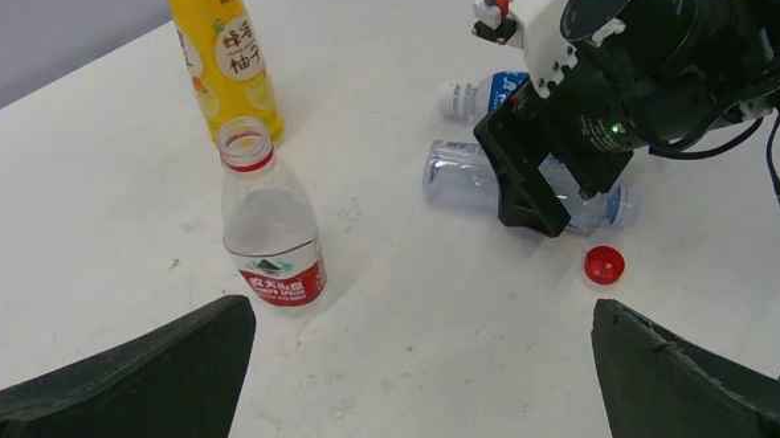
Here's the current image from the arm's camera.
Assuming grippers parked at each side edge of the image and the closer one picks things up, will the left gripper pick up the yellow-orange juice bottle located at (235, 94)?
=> yes
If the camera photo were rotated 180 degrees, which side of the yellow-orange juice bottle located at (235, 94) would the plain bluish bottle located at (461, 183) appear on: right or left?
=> left
